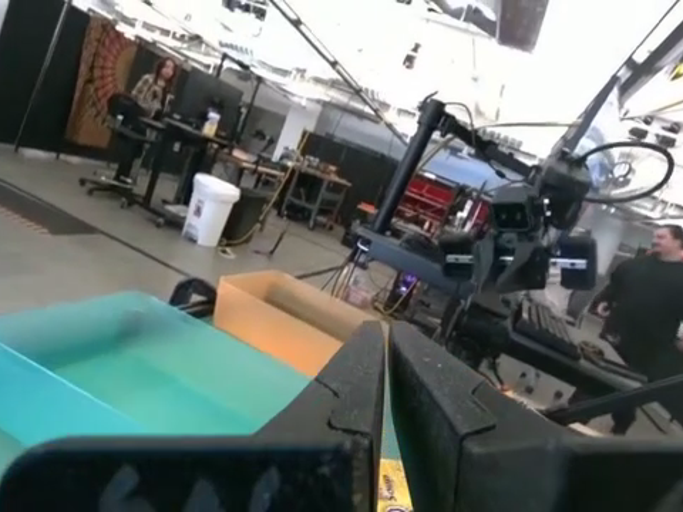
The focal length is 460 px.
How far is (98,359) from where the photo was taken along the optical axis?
45.7 centimetres

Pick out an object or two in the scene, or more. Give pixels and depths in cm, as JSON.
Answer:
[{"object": "tan bin", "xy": [288, 320], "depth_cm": 60.5}, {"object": "teal bin", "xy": [98, 361], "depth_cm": 45.3}]

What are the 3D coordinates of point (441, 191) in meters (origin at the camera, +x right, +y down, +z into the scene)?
(0.974, -0.629, 4.486)

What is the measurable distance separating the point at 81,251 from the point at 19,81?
2819mm

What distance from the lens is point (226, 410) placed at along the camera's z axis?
45.7cm

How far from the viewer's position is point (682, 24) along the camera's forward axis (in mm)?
2707

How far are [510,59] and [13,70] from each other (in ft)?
16.35

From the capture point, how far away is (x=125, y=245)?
3.72 meters

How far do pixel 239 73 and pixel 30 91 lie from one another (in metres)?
2.21

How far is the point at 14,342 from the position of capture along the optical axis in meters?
0.36

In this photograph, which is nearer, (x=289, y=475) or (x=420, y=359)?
(x=289, y=475)

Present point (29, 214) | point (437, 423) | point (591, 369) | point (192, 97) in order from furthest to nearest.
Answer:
point (192, 97), point (29, 214), point (591, 369), point (437, 423)

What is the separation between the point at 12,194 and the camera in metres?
3.87

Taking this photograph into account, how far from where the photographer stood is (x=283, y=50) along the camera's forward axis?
5.15 meters

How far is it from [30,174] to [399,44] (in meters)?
3.96

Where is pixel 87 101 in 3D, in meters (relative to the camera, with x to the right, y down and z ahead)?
(-2.882, -1.751, 5.218)

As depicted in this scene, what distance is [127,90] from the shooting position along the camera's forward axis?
5266 millimetres

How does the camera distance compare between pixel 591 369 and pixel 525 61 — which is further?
pixel 525 61
